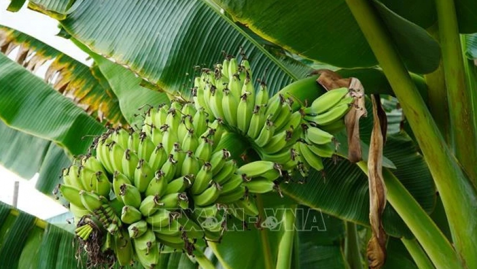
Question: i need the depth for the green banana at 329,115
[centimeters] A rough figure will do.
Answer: 186 centimeters.

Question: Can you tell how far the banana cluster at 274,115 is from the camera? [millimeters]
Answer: 1827 millimeters.

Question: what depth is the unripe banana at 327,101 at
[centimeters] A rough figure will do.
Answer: 188 centimeters.

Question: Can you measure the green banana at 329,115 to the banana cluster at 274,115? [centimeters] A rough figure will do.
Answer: 14 centimeters.

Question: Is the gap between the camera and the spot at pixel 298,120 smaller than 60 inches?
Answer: No.

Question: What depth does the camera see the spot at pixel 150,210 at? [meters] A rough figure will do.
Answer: 1.66 meters.

